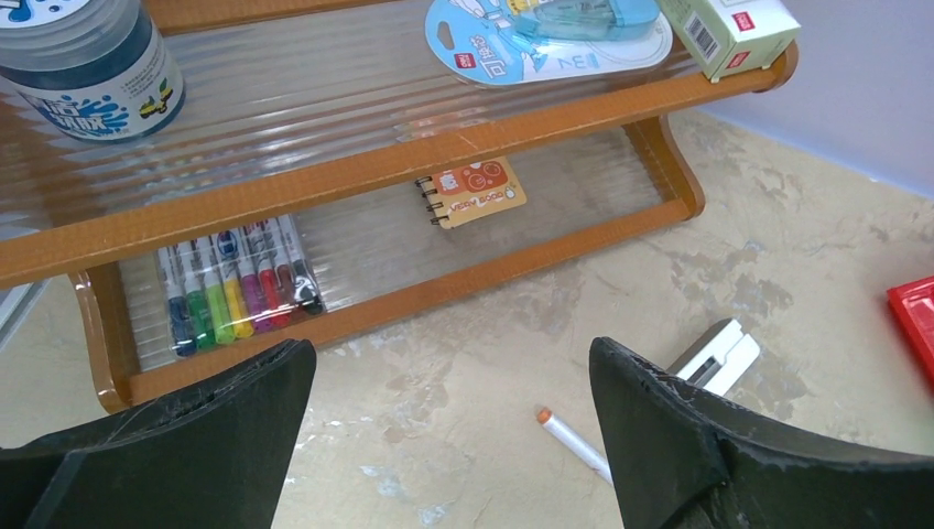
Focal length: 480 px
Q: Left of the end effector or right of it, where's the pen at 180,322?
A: left
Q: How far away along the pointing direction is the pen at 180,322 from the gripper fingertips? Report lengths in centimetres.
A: 10.9
